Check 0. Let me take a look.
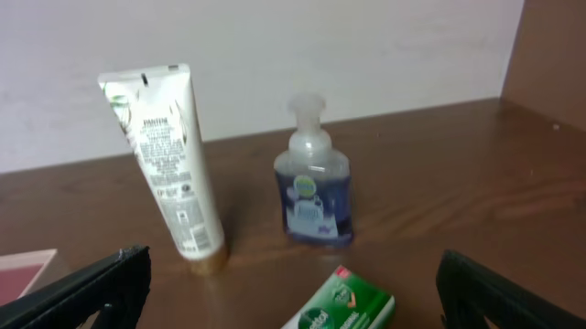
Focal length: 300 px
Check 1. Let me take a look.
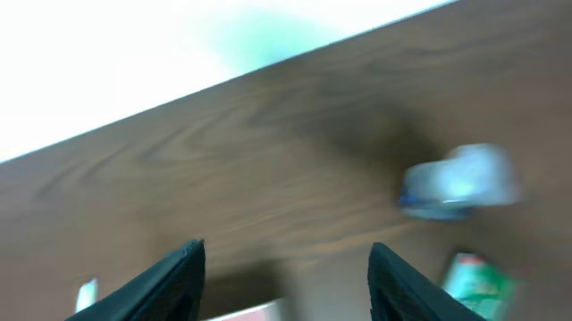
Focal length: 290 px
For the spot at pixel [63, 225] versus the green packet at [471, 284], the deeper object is the spot at pixel [63, 225].
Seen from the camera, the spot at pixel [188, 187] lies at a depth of 0.473 metres.
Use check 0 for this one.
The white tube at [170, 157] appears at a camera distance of 0.249 metres.
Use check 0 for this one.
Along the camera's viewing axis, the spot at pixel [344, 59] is 0.569 metres out.
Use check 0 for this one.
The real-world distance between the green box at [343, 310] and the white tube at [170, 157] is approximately 0.184 metres.
